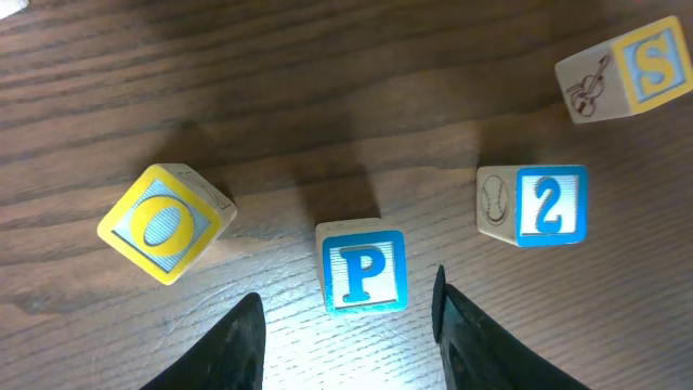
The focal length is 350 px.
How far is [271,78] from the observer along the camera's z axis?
0.143m

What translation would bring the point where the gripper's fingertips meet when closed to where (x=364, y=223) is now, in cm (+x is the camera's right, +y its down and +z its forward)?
(0.9, -2.3, 4.4)

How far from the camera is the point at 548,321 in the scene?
0.552 ft

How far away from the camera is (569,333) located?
0.558 ft

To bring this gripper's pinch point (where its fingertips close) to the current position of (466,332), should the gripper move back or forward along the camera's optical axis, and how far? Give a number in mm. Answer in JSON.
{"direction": "back", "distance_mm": 18}

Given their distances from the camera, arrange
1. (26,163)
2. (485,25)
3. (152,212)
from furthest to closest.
1. (485,25)
2. (26,163)
3. (152,212)

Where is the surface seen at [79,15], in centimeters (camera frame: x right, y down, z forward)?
(-10.0, -6.7, 13.2)

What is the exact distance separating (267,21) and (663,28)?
0.151 m

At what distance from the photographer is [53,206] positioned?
0.135 meters

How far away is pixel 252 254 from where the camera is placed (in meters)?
0.147

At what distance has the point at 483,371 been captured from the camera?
7.0 centimetres

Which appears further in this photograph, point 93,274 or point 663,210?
point 663,210

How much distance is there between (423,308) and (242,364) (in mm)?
100

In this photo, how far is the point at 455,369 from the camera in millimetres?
86

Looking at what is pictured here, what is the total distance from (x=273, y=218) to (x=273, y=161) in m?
0.023

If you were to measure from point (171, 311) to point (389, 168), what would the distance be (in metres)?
0.109

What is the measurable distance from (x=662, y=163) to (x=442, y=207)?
115 millimetres

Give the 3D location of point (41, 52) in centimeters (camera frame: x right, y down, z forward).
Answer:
(-11.4, -5.3, 13.1)

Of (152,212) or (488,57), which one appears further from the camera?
(488,57)

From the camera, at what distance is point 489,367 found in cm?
6.7

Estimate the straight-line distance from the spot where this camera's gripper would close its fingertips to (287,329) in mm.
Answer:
66

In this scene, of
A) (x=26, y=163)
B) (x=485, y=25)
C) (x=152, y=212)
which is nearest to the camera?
(x=152, y=212)

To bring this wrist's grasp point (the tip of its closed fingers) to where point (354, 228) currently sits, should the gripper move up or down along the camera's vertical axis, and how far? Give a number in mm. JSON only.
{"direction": "up", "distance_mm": 22}

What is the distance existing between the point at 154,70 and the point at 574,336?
224mm

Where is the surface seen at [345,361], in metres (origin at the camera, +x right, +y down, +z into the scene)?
(0.001, 0.075, 0.156)

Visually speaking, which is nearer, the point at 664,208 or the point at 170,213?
the point at 170,213

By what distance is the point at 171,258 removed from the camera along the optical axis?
114 millimetres
